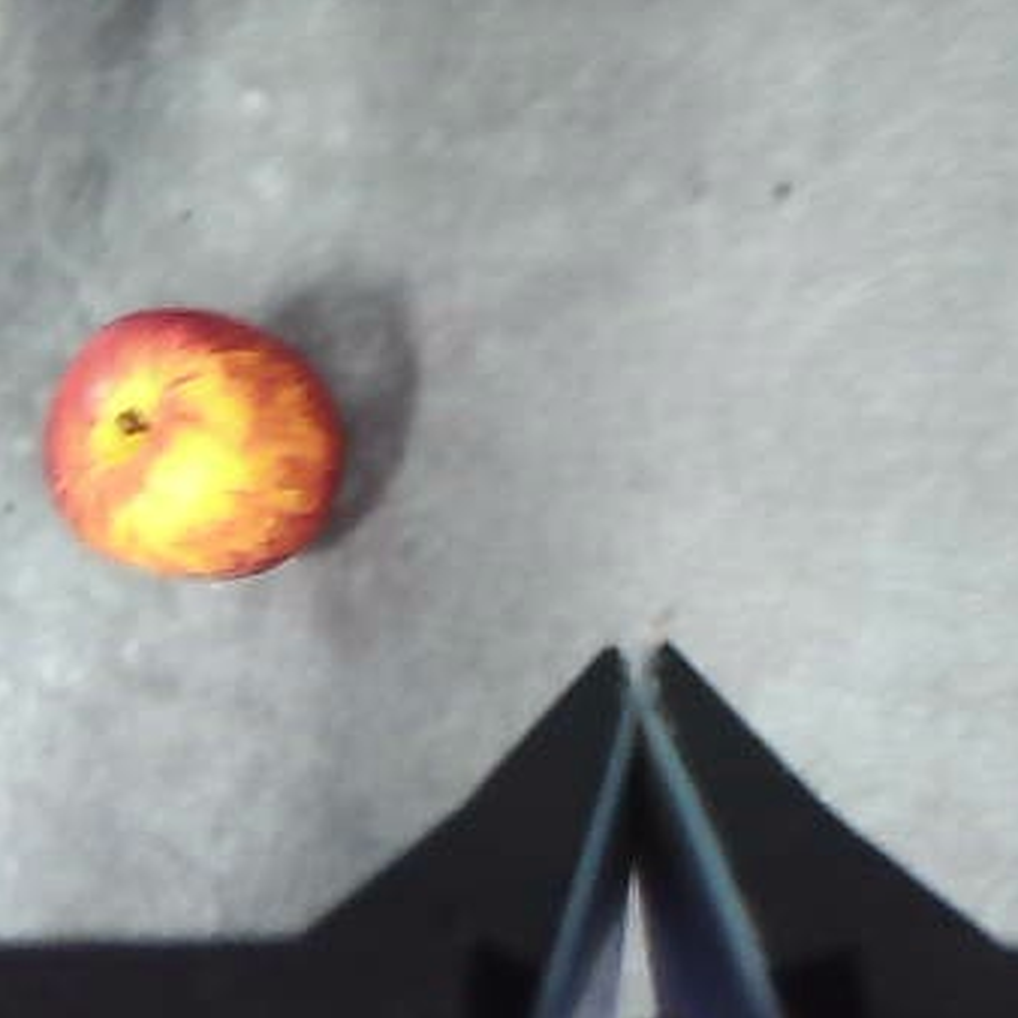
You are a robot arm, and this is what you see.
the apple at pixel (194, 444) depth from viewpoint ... 34.3 cm
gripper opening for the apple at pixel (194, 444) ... 7.7 cm
